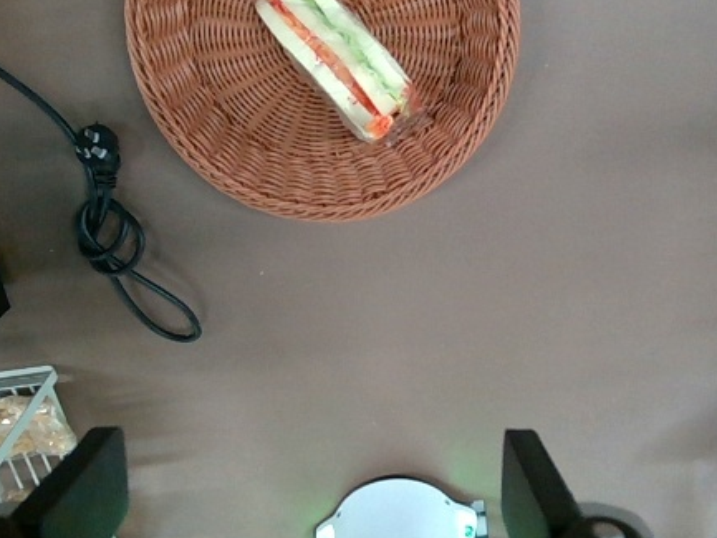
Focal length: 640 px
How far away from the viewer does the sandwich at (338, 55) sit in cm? 43.9 cm
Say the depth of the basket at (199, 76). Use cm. 52.2 cm
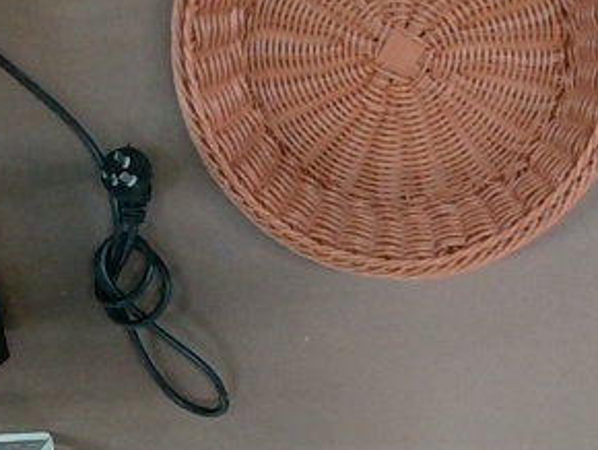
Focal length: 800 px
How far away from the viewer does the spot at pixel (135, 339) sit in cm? 64.8 cm
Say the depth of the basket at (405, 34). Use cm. 53.2 cm
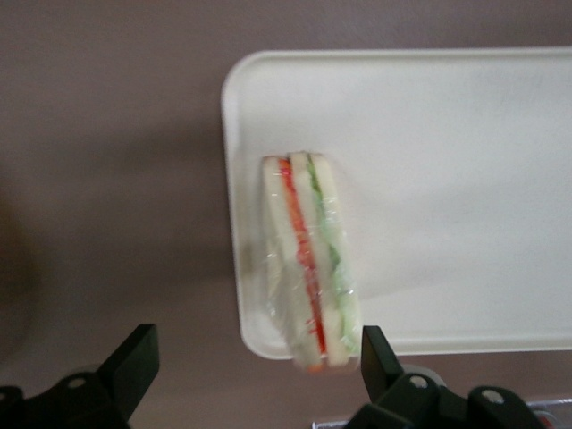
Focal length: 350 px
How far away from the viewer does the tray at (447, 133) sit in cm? 26.6 cm
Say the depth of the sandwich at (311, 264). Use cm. 22.8 cm
